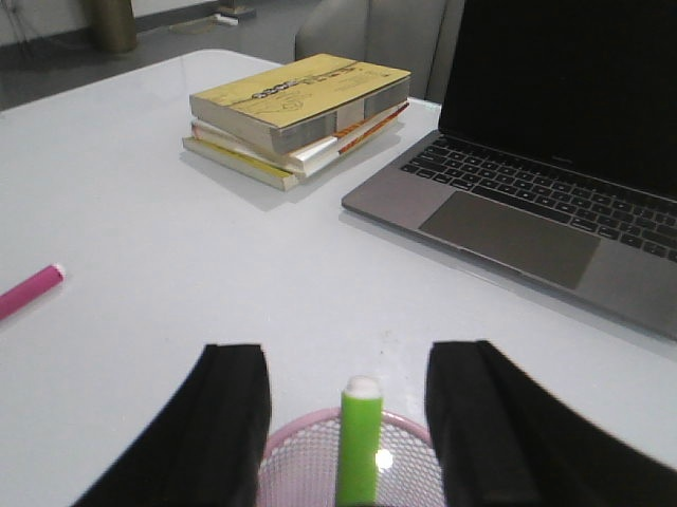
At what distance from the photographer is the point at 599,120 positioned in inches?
20.81

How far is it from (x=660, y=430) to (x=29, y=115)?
0.727m

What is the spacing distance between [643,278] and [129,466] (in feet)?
1.438

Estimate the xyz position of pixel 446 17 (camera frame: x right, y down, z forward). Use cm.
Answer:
(20.5, -41.2, 96.3)

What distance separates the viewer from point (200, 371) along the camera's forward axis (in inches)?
4.13

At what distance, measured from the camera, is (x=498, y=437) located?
8.6cm

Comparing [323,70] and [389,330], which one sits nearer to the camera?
[389,330]

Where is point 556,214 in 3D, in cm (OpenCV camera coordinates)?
(20.6, -2.4, 48.6)

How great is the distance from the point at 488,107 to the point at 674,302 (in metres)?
0.284

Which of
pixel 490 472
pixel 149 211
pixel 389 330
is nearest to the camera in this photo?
pixel 490 472

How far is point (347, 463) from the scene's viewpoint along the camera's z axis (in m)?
0.183

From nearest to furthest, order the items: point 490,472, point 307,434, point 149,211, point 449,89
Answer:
point 490,472 → point 307,434 → point 149,211 → point 449,89

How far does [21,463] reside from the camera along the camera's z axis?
0.290 m

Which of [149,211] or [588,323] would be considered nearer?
[588,323]

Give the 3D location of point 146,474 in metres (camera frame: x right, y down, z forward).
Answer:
(-0.028, 0.034, 0.077)

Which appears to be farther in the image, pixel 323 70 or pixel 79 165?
pixel 323 70

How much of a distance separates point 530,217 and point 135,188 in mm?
383

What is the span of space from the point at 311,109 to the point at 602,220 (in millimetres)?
295

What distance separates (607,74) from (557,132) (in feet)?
0.233

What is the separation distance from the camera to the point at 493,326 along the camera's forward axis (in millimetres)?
384

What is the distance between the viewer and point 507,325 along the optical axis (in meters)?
0.385

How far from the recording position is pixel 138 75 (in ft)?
2.585

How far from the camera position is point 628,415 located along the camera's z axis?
0.327m
